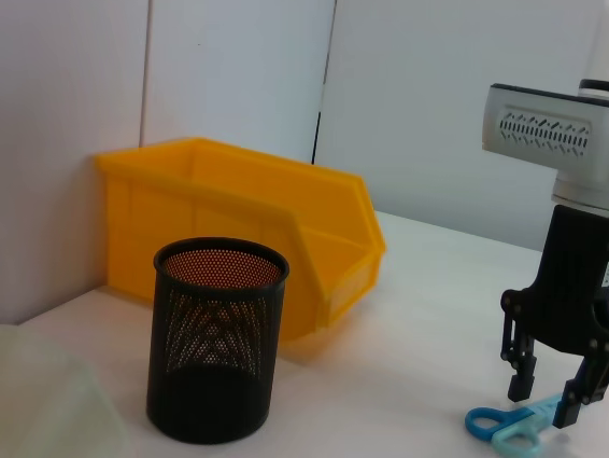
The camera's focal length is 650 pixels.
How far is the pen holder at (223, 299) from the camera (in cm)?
39.0
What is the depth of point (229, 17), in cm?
67.2
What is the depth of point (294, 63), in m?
0.844
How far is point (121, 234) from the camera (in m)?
0.548
